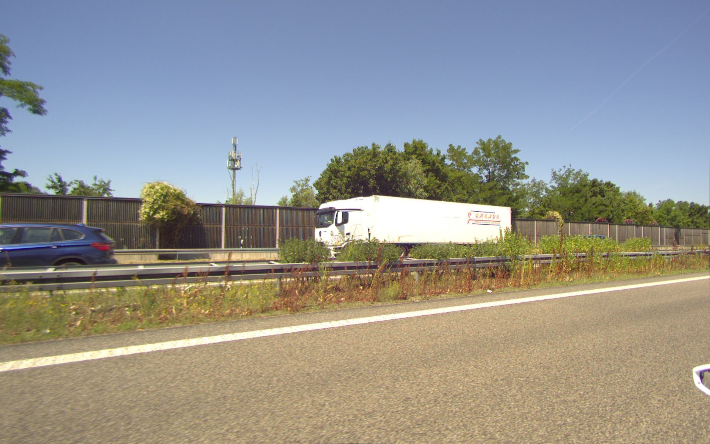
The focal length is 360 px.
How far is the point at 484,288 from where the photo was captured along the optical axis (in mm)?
9011

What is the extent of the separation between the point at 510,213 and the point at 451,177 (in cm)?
1286

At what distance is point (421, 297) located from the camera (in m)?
7.72

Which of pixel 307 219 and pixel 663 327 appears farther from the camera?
pixel 307 219

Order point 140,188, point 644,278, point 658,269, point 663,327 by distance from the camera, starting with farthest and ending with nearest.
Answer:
1. point 140,188
2. point 658,269
3. point 644,278
4. point 663,327

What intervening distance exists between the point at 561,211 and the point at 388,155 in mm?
33010

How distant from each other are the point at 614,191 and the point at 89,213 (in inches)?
2662

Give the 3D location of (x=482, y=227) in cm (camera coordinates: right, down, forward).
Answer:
(966, 22, 2831)

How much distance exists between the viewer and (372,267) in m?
8.88

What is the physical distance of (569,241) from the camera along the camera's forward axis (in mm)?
13959

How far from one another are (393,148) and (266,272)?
3106 cm

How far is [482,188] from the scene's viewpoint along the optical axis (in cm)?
4233

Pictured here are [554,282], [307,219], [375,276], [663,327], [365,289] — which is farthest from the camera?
[307,219]

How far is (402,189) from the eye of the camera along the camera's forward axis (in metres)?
38.8

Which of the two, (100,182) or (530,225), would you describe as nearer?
(100,182)

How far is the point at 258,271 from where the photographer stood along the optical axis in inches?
302

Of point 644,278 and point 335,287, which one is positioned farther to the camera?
point 644,278

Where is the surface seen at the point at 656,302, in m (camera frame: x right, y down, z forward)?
(6.38, 1.60, 7.76)

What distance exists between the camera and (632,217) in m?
59.3

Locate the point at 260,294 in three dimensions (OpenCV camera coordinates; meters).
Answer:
(-1.98, 1.37, 7.43)

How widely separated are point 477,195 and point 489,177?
10.9 feet

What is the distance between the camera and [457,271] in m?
8.92

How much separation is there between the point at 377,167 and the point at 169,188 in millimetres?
18486
